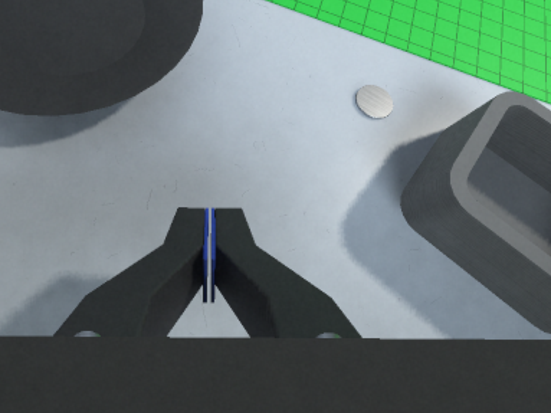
What depth would a depth sensor at the camera report for the plate at [53, 6]?
[A] 172 millimetres [B] 326 millimetres
=> A
What depth would a depth sensor at the camera report for the coin at [374, 101]?
[A] 114 millimetres [B] 405 millimetres [C] 214 millimetres
=> C
What depth would a depth sensor at the camera report for the spot at pixel [390, 87]?
[A] 223 millimetres [B] 144 millimetres
=> A
What depth would a depth sensor at the camera report for the spot at pixel [166, 190]?
[A] 170 millimetres [B] 77 millimetres [C] 114 millimetres
=> A
What depth would a depth sensor at the camera report for the spot at pixel [344, 282]?
[A] 183 millimetres [B] 355 millimetres
=> A
What depth would a depth sensor at the camera report for the spot at pixel [302, 246]?
[A] 182 millimetres [B] 123 millimetres
=> A
